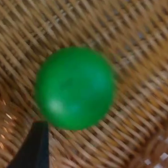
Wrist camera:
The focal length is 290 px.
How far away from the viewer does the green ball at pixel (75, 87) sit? 14.9 cm.
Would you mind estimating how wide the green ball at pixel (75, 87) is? 4.5 cm.
